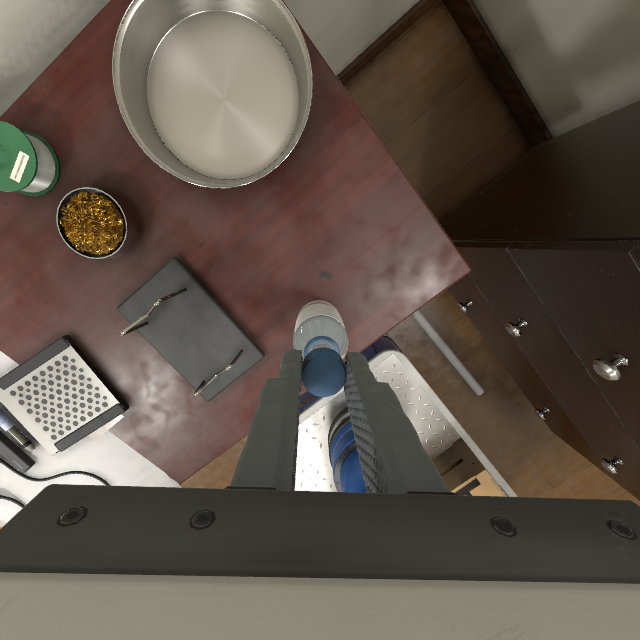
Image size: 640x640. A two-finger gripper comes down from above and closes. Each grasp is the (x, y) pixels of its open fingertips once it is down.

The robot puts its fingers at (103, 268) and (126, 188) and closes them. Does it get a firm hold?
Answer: Yes

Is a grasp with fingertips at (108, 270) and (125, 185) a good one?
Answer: Yes

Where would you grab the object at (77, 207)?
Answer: [[100, 176], [106, 270]]

